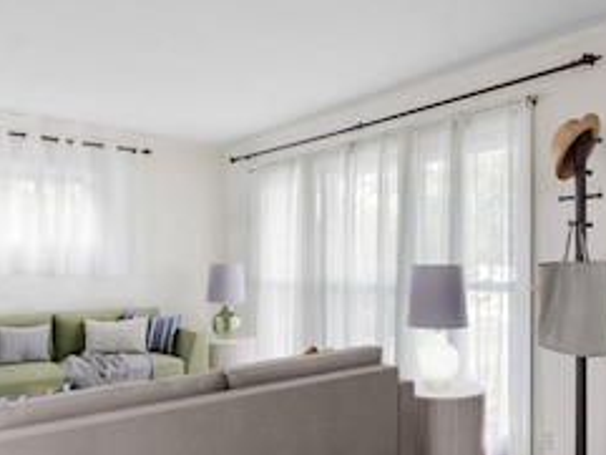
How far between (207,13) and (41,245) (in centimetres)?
291

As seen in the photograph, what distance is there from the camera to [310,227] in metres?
4.69

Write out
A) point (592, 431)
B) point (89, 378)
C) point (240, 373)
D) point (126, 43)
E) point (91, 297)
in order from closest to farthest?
point (240, 373) → point (592, 431) → point (126, 43) → point (89, 378) → point (91, 297)

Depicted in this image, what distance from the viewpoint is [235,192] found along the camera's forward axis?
5.80m

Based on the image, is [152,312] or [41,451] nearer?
[41,451]

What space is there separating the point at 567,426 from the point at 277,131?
3.36 meters

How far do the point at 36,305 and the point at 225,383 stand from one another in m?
3.31

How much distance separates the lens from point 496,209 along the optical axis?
3.32 m

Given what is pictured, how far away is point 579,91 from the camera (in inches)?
116

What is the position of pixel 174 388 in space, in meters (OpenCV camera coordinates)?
(-0.46, 0.61, 2.16)

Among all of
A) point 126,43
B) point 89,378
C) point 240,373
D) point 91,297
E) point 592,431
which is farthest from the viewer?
point 91,297

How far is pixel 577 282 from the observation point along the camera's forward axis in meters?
2.47

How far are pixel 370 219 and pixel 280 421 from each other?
2156 millimetres

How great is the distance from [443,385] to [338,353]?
2.28ft

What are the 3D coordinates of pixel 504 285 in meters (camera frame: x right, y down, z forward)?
(1.19, 0.35, 3.25)

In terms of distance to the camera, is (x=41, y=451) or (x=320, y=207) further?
(x=320, y=207)

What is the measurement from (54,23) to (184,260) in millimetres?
2981

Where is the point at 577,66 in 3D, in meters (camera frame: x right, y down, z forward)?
(1.43, -0.82, 2.92)

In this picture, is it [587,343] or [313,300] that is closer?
[587,343]

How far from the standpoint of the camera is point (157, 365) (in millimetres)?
4646

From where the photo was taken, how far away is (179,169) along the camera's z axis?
226 inches

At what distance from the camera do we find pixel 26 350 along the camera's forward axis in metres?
4.53

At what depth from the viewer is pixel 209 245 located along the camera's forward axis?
5896 mm
